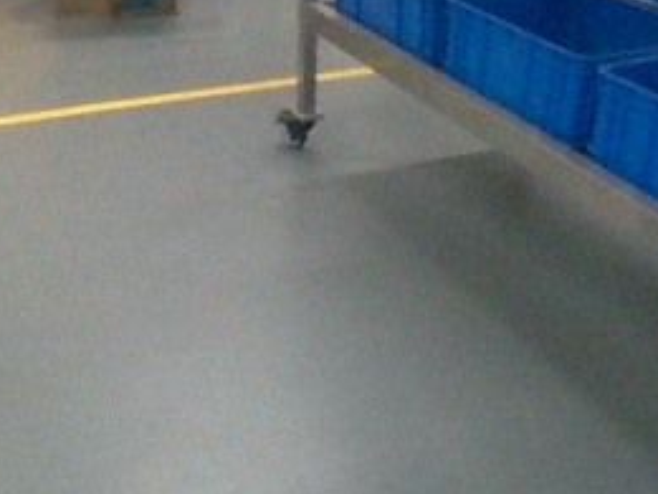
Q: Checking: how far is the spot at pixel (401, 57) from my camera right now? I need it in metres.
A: ~2.196 metres.
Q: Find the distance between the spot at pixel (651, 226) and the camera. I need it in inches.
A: ~61.9 inches.
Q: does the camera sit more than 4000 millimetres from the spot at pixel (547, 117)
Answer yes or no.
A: No.
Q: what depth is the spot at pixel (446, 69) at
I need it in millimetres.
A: ~2111 millimetres.
